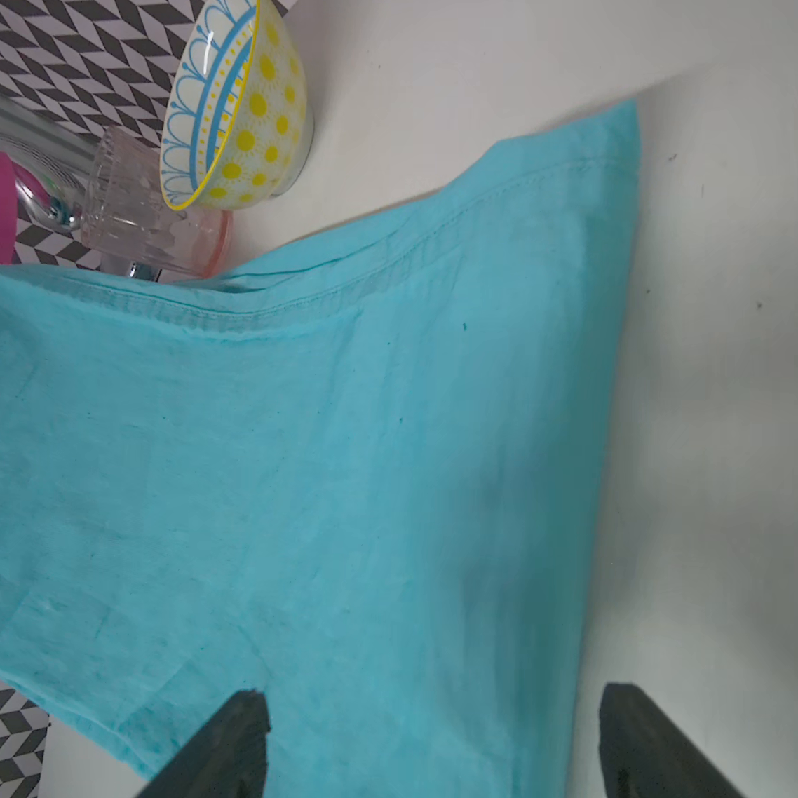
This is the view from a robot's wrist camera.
what's the in-plane offset to the patterned bowl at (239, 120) from the tool tip's line
In centimetres, please.
=> Left 8.1 centimetres / up 11.2 centimetres
Distance from the end of the fingers to the cloth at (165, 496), please. In centimetres, please.
=> 21.1 centimetres
Robot self-check: advance 10 centimetres in gripper direction; still short of the patterned bowl? Reply YES or NO.
=> YES
